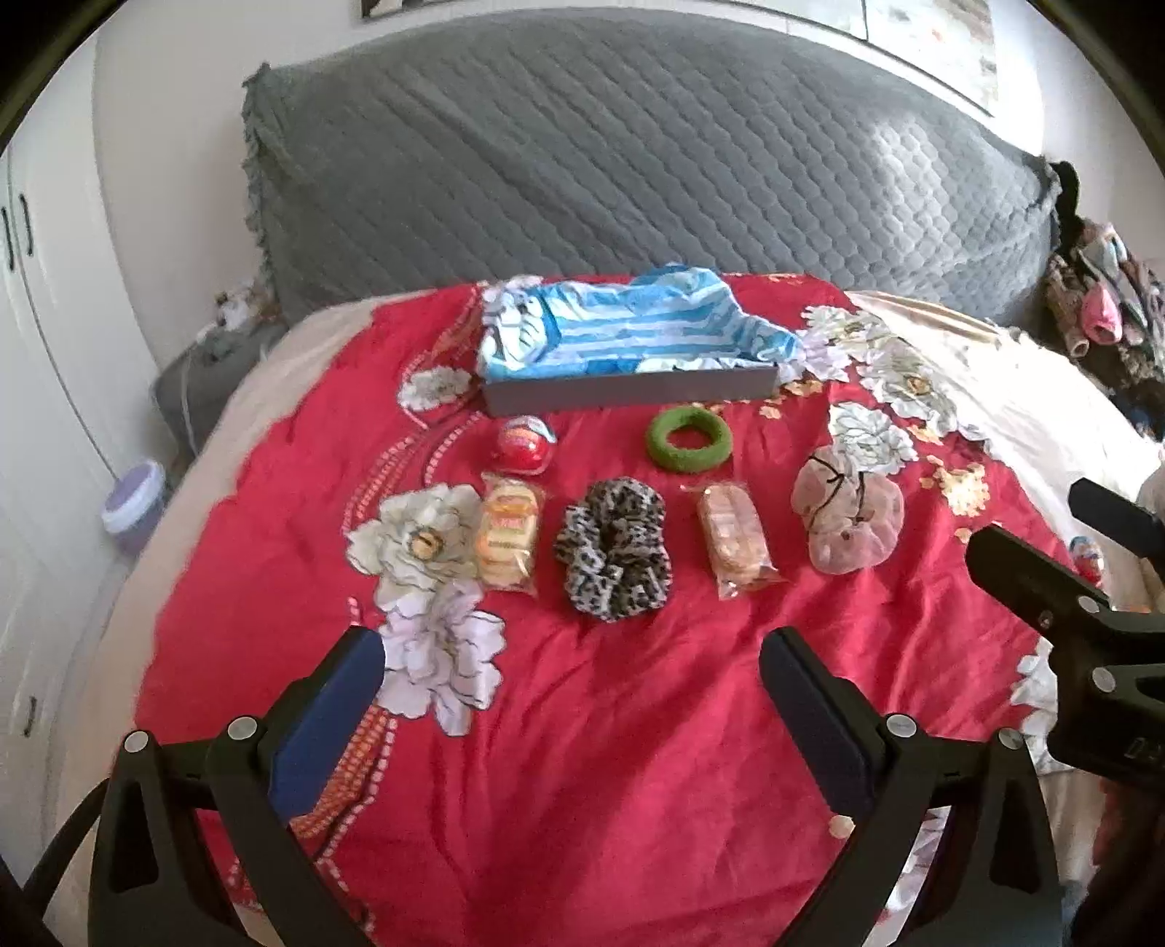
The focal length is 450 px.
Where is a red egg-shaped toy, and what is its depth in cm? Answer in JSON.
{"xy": [523, 443], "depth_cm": 36.0}
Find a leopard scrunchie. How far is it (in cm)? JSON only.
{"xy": [616, 547], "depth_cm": 29.9}
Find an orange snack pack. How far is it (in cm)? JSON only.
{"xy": [736, 538], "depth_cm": 28.6}
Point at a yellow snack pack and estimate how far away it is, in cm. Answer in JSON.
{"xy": [508, 532], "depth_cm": 30.3}
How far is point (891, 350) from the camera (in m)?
0.470
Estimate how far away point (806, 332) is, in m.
0.517
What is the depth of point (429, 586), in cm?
30.6
